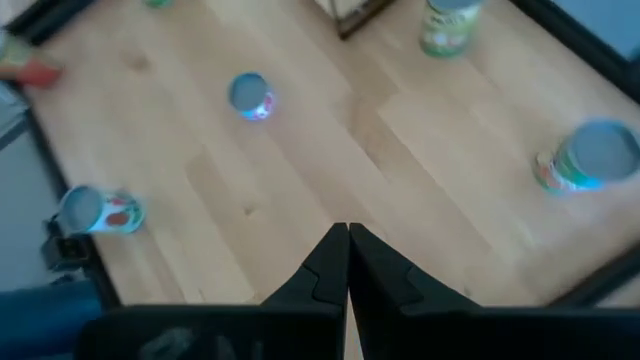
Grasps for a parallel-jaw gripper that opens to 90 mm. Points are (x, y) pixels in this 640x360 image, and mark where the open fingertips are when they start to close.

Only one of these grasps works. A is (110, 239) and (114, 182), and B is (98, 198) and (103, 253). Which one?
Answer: A

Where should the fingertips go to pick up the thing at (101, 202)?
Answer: [[95, 242], [107, 181]]

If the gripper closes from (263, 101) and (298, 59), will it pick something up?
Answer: No

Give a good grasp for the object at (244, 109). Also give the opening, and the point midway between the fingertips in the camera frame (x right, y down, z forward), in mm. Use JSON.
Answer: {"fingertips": [[235, 117], [273, 79]], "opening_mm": 82, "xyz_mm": [-99, -120, 491]}

